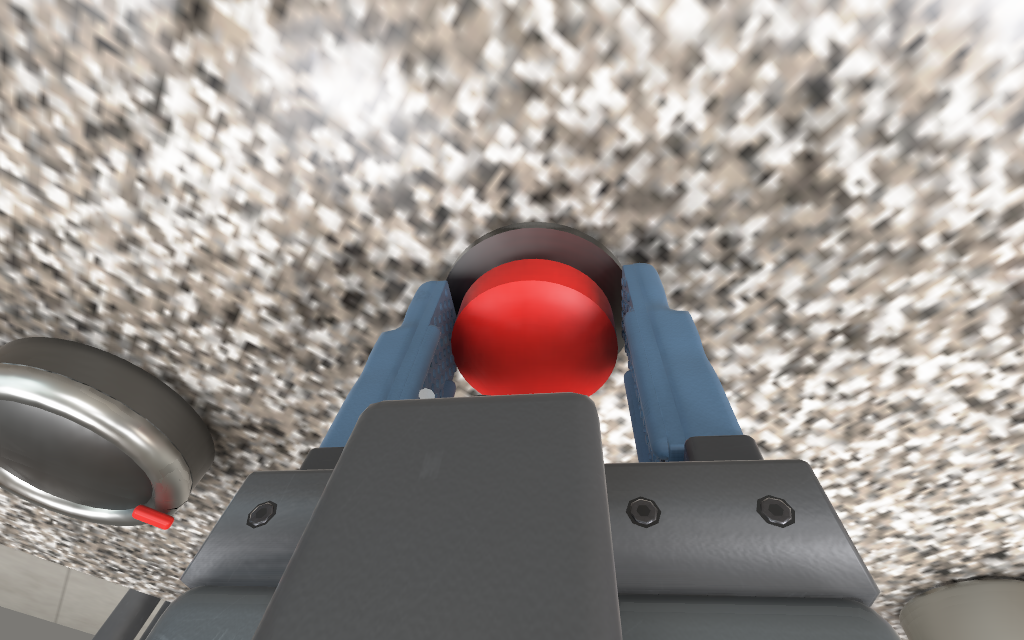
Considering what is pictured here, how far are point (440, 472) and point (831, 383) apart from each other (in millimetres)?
189

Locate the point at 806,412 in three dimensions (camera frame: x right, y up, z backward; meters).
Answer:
(0.125, -0.039, -0.188)

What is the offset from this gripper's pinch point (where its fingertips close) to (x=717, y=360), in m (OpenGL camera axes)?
(0.073, -0.021, -0.019)

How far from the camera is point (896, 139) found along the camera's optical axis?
126 mm

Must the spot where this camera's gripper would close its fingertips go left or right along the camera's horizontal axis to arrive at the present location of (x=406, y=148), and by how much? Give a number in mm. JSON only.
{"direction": "left", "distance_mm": 42}

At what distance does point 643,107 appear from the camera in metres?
0.127

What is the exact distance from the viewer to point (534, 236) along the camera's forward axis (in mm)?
148

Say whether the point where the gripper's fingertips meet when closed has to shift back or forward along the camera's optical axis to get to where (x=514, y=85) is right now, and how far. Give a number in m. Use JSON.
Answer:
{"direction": "back", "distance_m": 0.031}

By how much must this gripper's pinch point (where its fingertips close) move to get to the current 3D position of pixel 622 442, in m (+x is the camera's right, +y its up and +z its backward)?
(0.043, -0.063, -0.051)

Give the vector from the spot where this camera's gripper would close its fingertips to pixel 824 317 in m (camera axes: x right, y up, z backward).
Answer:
(0.105, -0.004, -0.003)

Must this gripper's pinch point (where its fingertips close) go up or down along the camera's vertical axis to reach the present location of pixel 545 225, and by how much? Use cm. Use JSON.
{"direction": "up", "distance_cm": 2.7}

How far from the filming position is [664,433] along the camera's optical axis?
0.088 m

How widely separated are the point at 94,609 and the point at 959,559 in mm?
3884

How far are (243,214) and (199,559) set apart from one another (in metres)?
0.126

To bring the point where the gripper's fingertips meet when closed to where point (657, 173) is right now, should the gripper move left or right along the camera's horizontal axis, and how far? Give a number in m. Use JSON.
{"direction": "right", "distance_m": 0.036}

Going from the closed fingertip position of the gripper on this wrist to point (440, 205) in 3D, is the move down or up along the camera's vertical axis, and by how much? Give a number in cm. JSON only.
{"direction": "up", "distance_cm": 3.4}

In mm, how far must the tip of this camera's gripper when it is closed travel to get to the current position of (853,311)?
113

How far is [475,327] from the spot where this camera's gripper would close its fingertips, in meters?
0.028

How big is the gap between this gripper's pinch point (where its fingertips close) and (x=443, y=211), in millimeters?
46

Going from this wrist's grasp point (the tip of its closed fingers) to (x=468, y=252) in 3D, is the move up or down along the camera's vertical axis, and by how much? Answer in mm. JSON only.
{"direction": "up", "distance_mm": 18}
